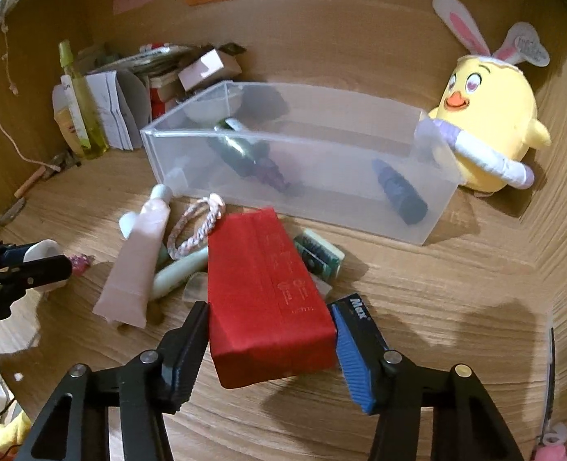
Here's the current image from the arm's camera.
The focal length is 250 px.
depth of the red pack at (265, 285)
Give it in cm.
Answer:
~12.1 centimetres
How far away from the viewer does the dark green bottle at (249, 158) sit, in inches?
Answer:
~7.2 inches
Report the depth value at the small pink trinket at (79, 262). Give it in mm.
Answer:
~171 millimetres
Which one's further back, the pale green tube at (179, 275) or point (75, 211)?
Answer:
point (75, 211)
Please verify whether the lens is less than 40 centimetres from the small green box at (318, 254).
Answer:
yes
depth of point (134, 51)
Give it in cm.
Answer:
~33.8 centimetres
